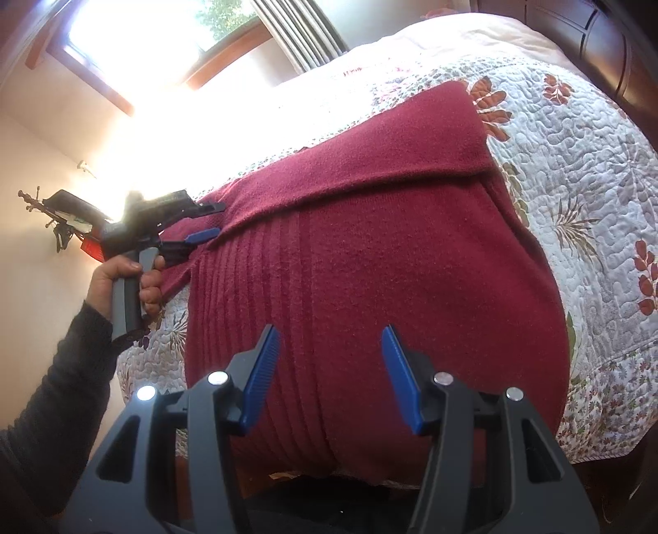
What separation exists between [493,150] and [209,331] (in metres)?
0.441

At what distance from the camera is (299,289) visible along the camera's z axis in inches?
9.09

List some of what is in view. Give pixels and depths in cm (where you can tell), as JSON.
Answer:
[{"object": "dark red knit sweater", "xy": [370, 255], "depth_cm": 21.5}, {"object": "dark sleeve", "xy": [49, 403]}]

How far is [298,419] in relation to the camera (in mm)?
201

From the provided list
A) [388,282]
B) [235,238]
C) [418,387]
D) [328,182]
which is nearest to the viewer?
[418,387]

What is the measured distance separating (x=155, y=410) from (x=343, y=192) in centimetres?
23.8

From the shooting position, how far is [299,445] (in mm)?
201

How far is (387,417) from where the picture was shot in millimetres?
172

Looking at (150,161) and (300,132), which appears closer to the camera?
(300,132)

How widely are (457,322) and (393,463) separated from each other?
0.458 ft

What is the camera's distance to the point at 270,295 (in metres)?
0.247

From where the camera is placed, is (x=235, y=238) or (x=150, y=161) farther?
(x=150, y=161)

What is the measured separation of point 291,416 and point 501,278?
0.222m

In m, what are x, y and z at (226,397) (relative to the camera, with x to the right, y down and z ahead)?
(-0.033, 0.041, 0.068)

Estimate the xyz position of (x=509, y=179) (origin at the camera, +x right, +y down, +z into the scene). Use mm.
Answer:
(223, -113, 244)

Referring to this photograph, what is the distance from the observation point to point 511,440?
43 mm

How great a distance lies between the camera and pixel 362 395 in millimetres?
183

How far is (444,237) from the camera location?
0.200 m
